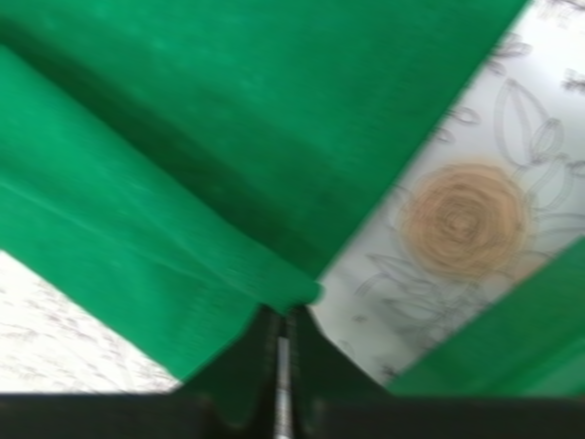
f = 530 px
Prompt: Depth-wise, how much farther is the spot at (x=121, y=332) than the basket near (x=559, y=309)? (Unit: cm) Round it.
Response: 7

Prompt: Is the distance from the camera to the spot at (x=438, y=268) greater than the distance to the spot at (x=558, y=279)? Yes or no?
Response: yes

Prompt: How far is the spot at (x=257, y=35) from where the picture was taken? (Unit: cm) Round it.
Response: 16

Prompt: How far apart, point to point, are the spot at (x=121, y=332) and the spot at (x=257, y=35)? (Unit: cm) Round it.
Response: 12

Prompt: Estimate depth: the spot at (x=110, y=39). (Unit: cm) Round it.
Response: 16

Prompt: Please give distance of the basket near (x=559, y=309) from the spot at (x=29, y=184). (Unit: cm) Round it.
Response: 16

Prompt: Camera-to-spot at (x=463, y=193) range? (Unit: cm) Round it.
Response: 16

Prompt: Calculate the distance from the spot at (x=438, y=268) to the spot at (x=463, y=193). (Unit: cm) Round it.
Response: 3

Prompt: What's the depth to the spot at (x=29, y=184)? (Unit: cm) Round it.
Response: 17

